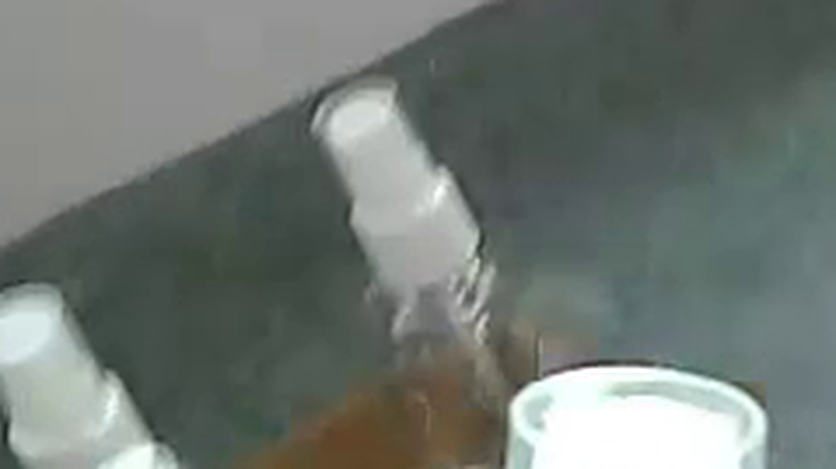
Measured across, the white cap @ (414,229) comes to 2.0 cm.
The overall length of the white cap @ (414,229) works out to 4.5 cm.
The picture puts the white cap @ (414,229) at a depth of 32.4 cm.
